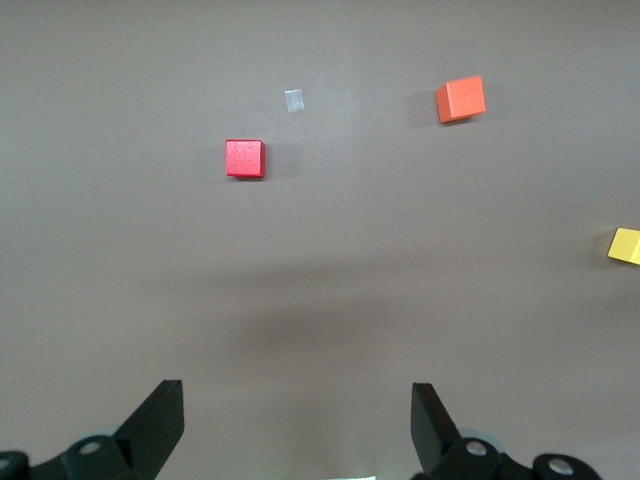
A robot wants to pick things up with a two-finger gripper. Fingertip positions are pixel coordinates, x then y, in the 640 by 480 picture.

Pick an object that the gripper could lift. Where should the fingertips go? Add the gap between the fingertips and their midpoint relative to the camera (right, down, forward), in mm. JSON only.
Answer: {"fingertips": [[453, 77], [461, 125]], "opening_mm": 69, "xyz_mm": [197, -210, 568]}

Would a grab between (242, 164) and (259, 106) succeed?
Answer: No

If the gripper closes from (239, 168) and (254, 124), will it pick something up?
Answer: No

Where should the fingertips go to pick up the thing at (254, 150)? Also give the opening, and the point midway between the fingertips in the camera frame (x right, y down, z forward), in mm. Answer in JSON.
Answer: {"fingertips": [[223, 159], [271, 159]], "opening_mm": 69, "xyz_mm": [-110, -123, 564]}

